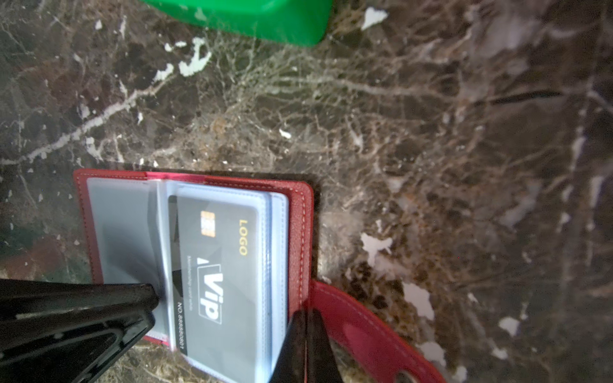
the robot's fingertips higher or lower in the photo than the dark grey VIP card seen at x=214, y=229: lower
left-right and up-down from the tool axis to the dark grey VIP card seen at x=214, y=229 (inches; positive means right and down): [-1.6, -1.2]
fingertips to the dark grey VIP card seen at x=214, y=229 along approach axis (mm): 23
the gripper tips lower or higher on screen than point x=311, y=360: higher
